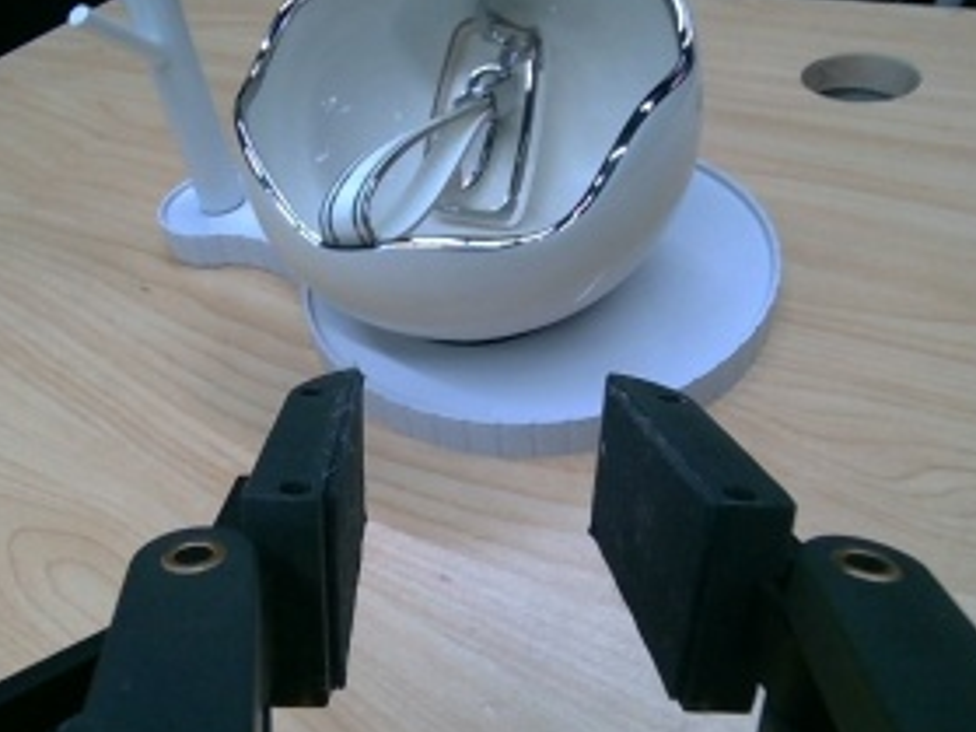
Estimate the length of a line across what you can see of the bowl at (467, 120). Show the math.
True size ≈ 12.1 cm
Opposite edges: (246, 166), (690, 166)
Size in the image = 690 − 246 = 444 px
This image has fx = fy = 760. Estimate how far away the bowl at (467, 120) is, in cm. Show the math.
Depth = focal length × true size / size in the image = 760 × 12.1 / 444 = 20.7 cm
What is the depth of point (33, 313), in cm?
32.5
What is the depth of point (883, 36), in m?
0.375
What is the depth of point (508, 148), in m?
0.260
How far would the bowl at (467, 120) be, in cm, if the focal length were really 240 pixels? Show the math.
Depth = focal length × true size / size in the image = 240 × 12.1 / 444 = 6.5 cm
